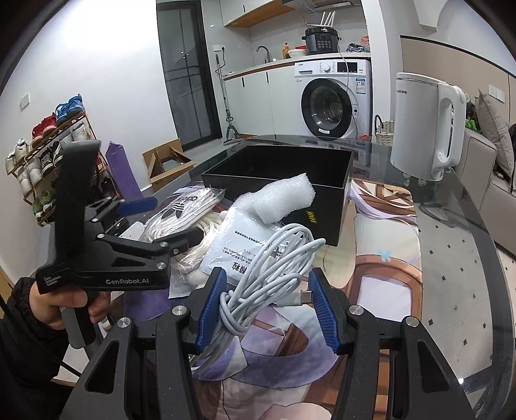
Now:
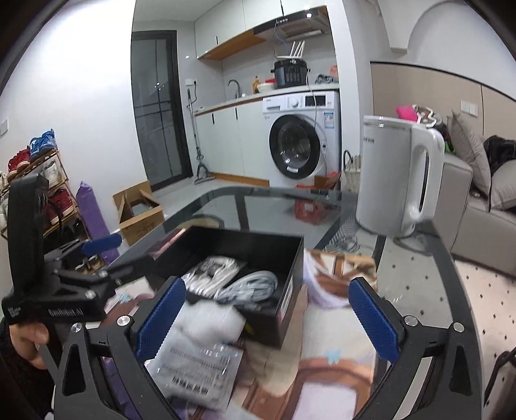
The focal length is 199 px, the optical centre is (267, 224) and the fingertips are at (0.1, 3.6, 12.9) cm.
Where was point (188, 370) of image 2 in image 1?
[252, 254]
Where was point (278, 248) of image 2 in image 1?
[332, 160]
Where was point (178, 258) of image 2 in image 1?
[235, 170]
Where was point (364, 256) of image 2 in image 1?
[400, 187]
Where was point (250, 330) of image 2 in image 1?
[312, 219]
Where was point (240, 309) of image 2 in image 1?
[310, 182]
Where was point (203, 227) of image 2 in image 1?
[259, 145]
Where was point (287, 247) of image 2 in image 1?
[338, 160]
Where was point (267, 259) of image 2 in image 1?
[321, 172]
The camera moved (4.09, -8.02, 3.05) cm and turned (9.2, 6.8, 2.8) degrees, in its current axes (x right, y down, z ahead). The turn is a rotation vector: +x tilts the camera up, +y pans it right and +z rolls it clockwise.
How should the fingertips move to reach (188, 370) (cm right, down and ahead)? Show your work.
In image 1: (252, 254)
Lens distortion: too large to triangulate
Depth: about 13.6 cm
Right of the camera: about -7.3 cm
Down from the camera: about 13.5 cm
Offset = (right, down, depth) - fingertips = (-7.3, 13.5, 13.6) - (0.1, 3.6, 12.9) = (-7.4, 9.9, 0.7) cm
Would the fingertips close on that exact spot? no
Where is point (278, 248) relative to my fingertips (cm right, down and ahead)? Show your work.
In image 1: (332, 160)
Lens distortion: too large to triangulate
Depth: about 26.0 cm
Right of the camera = (x - centre x) * depth / focal length = (278 - 267) * 26.0 / 199 = 1.4 cm
Down from the camera = (y - centre y) * depth / focal length = (248 - 224) * 26.0 / 199 = 3.1 cm
Offset = (right, down, depth) - fingertips = (1.4, 3.1, 26.0) - (0.1, 3.6, 12.9) = (1.3, -0.5, 13.1) cm
Would the fingertips close on that exact spot? no
